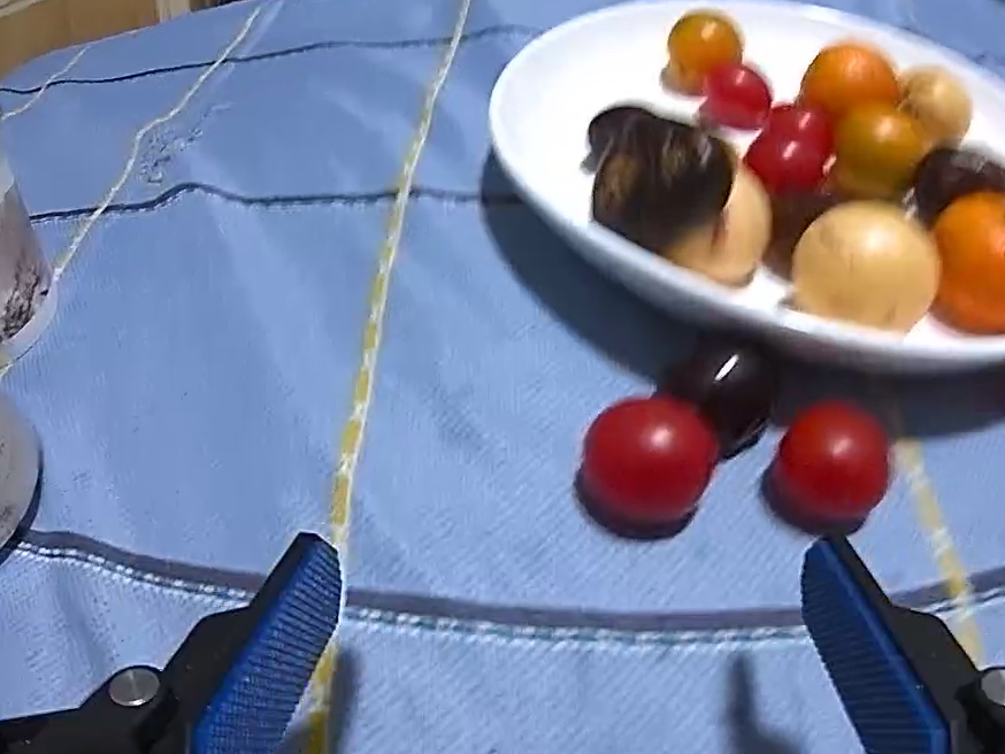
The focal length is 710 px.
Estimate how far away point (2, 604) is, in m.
0.149
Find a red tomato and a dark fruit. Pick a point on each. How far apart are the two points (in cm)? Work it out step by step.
Red tomato: pixel (646, 463), depth ≈ 16.0 cm
Dark fruit: pixel (729, 379), depth ≈ 17.9 cm
Offset in the image plane ≈ 3.0 cm
Depth offset = 17.9 - 16.0 = 1.9 cm
Total distance = sqrt(offset in the image plane^2 + depth offset^2) = sqrt(3.0^2 + 1.9^2) = 3.6 cm
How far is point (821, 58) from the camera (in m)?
0.263
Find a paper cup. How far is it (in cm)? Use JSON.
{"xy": [1, 282], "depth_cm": 19.2}
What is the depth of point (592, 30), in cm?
30.6
